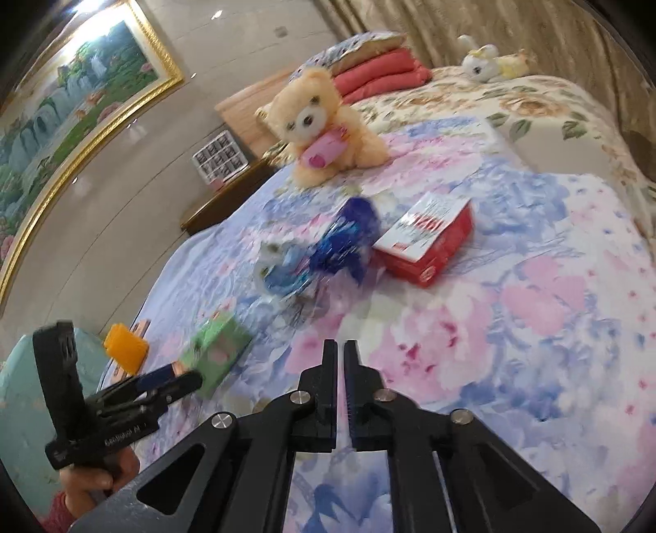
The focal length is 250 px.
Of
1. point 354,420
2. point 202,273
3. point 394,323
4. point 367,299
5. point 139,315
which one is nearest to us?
point 354,420

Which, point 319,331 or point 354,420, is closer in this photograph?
point 354,420

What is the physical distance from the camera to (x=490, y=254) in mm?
173

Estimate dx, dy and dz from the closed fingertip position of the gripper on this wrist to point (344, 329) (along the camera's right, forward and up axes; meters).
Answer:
(0.007, 0.066, 0.000)

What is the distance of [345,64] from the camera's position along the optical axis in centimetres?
76.8

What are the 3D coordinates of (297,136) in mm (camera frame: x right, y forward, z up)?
(-58, 356, 234)

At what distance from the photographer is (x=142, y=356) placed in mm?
323

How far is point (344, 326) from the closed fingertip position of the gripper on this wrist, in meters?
0.069

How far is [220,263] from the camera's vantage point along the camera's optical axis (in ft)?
1.324

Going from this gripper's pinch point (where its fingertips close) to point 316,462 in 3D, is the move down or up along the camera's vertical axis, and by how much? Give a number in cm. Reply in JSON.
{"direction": "down", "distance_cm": 7.7}

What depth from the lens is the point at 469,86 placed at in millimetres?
528

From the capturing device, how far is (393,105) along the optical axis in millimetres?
638

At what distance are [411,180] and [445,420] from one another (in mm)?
304

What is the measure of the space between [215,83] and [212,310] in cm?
155.4

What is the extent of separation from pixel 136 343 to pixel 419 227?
1.467ft

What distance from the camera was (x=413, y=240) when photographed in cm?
18.5

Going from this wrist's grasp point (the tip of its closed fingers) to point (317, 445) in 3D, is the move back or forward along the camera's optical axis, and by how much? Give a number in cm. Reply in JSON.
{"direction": "back", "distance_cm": 6.2}

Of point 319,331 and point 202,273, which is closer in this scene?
point 319,331

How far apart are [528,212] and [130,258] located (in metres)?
1.691

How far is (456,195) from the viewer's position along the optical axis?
24.1 cm

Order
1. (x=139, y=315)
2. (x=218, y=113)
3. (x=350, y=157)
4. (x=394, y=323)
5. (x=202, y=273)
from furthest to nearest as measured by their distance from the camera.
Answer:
(x=218, y=113), (x=139, y=315), (x=202, y=273), (x=350, y=157), (x=394, y=323)

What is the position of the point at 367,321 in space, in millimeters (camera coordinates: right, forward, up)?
(26, 190, -30)

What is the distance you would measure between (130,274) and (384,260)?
1.587 meters

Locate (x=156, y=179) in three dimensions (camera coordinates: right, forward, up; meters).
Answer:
(-1.013, 1.094, 0.583)

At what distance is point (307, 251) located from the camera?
0.231 metres

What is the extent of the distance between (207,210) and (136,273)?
0.698 metres
